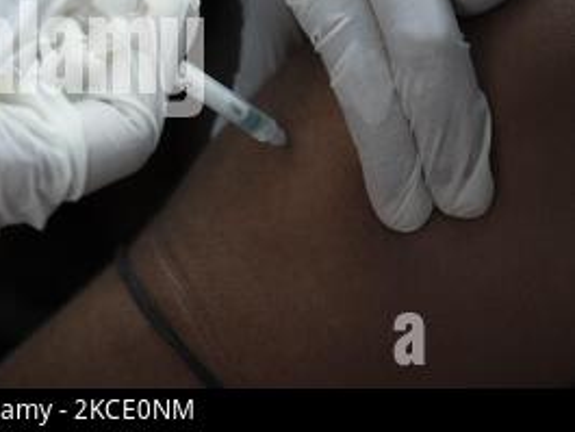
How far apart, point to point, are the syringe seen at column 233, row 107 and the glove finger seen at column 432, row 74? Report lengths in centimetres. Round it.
around 6 centimetres
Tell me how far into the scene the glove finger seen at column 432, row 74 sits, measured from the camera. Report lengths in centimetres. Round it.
around 47 centimetres
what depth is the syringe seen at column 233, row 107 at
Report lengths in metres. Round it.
around 0.49 metres
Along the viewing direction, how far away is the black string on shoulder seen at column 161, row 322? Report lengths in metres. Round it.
around 0.53 metres
